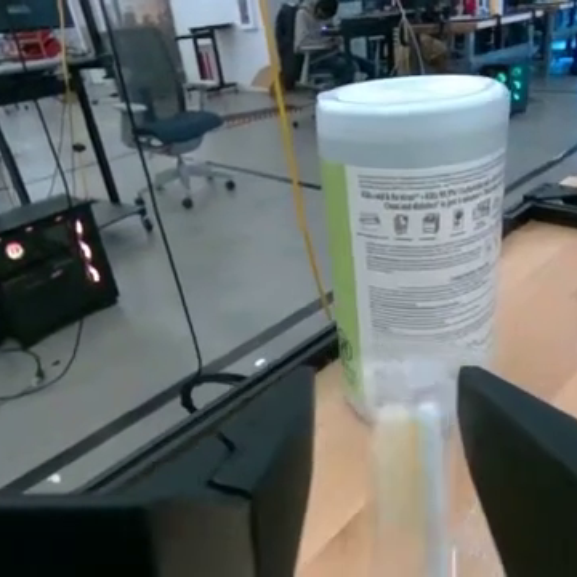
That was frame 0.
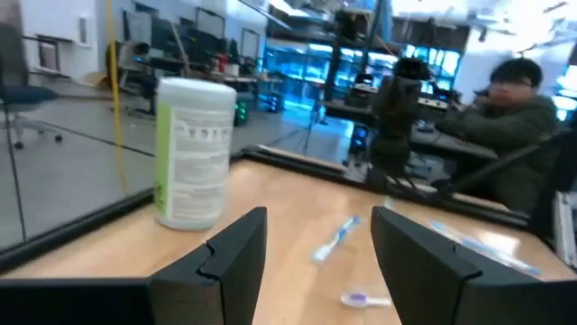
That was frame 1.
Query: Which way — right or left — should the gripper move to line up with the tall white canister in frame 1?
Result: left
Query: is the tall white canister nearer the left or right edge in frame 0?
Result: right
